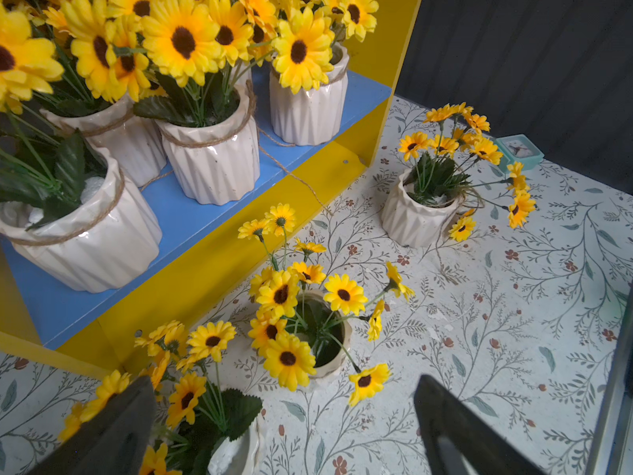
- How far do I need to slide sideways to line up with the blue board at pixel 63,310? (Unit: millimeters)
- Left: 181 mm
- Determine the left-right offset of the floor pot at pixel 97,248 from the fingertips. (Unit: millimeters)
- Left: 132 mm
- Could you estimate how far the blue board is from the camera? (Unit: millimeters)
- 219 mm
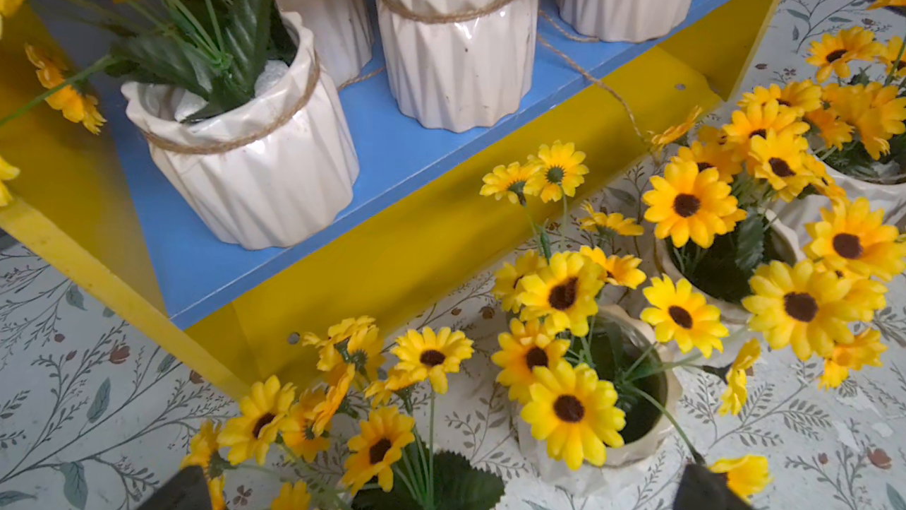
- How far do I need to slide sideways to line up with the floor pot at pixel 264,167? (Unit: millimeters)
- Left: 76 mm
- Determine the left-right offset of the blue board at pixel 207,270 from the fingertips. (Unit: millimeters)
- Left: 119 mm
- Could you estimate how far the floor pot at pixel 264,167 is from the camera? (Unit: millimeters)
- 204 mm
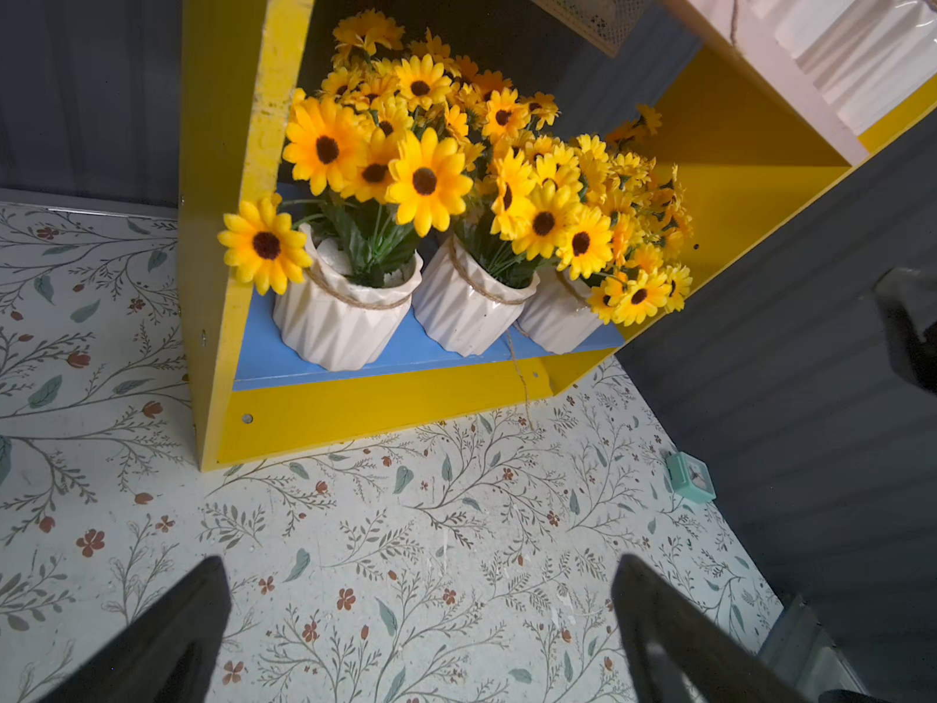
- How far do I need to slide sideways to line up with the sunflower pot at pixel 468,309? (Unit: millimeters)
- Right: 40 mm
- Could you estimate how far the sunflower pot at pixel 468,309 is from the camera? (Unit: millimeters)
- 323 mm
